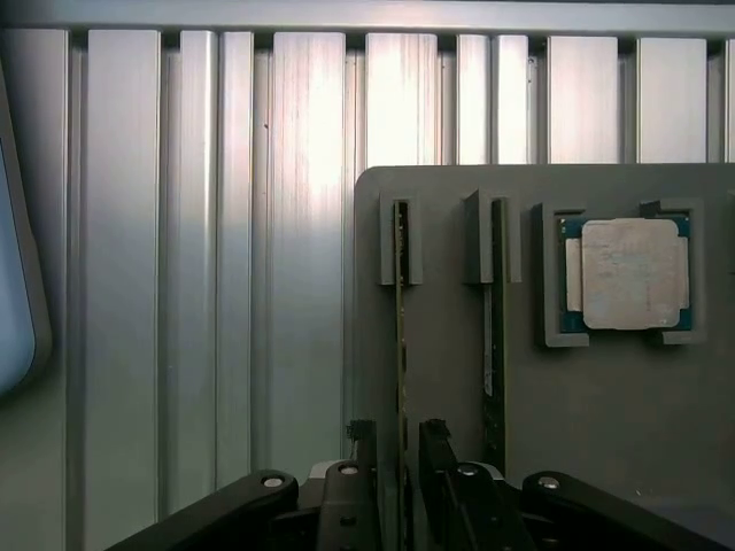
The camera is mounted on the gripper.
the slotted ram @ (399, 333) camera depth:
6.6 inches.
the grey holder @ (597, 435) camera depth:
7.4 inches.
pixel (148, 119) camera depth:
7.6 inches.
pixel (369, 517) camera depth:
3.3 inches.
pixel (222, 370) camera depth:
7.6 inches.
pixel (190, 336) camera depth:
7.6 inches.
